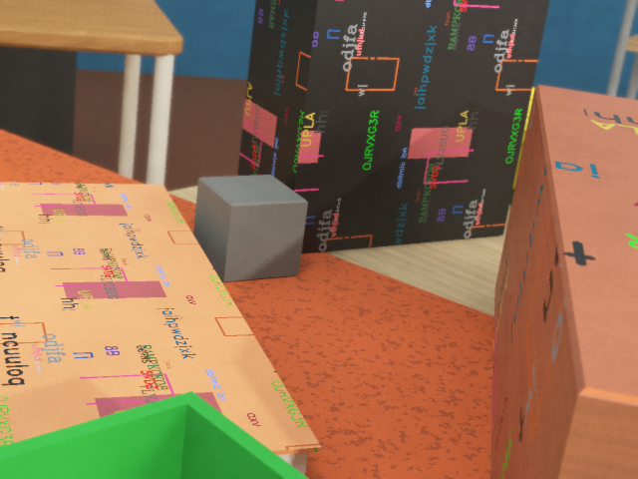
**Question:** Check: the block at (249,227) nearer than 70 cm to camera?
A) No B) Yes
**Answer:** B) Yes

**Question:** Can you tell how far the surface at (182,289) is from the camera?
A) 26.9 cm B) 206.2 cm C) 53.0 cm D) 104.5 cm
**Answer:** A) 26.9 cm

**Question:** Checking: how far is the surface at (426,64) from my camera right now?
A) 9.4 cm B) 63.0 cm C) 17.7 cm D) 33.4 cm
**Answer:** D) 33.4 cm

